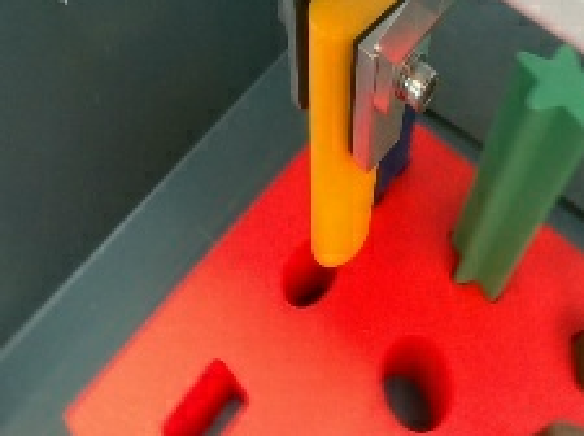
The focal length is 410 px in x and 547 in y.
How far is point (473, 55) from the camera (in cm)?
32.0
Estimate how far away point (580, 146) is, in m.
0.141
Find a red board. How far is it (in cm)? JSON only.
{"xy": [315, 432], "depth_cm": 18.7}
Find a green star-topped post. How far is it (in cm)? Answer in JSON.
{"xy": [554, 110], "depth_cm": 14.2}
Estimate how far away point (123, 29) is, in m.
0.263
